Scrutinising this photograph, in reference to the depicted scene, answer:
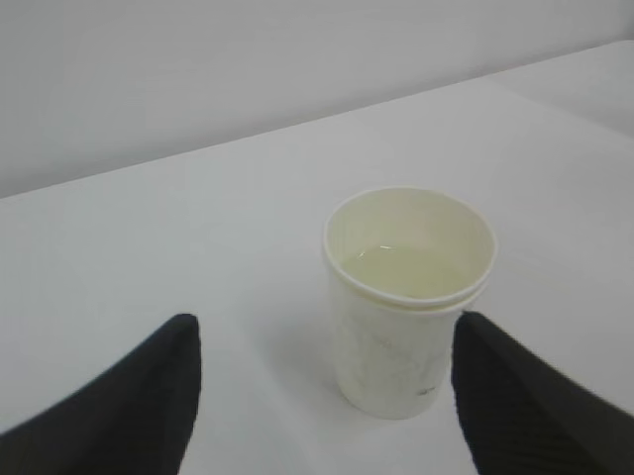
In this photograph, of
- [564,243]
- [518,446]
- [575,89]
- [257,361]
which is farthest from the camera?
[575,89]

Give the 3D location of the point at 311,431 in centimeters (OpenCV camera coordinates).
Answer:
(-0.3, 9.8, 22.7)

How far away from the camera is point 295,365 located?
258mm

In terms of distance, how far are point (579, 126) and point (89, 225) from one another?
1.545 ft

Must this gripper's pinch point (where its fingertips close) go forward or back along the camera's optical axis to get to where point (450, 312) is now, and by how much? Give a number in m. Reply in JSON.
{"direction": "forward", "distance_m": 0.057}

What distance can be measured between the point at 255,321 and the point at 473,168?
0.25 meters

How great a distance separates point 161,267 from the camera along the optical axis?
31.7 cm

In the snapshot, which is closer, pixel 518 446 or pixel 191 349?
pixel 518 446

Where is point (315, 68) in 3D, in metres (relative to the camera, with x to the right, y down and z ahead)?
(-0.002, -0.150, 0.481)

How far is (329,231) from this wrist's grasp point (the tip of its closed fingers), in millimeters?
92

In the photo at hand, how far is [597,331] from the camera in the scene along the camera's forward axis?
0.924ft

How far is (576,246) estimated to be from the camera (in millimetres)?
345

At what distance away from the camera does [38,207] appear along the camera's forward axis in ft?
1.21

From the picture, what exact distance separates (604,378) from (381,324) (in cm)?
15.0

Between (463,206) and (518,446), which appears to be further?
(463,206)

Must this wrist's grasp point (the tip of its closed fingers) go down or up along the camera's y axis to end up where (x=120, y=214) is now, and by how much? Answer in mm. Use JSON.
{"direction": "up", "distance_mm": 37}

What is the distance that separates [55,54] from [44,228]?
12.5cm

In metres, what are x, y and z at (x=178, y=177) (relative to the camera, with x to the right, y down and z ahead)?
(-0.116, -0.037, 0.410)

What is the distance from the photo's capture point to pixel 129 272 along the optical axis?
313mm

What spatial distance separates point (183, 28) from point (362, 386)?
1.022 feet

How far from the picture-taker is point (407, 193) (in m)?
0.23

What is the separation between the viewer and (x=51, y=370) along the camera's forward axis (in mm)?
251

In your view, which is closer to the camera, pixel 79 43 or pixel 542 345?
pixel 542 345

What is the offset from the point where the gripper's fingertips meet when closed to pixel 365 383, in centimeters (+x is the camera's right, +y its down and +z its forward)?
(1.9, 4.1, 9.8)

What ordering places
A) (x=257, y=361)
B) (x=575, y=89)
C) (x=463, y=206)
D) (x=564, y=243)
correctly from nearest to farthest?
(x=463, y=206)
(x=257, y=361)
(x=564, y=243)
(x=575, y=89)

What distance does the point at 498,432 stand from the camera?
0.09m

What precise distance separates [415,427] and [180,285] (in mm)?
161
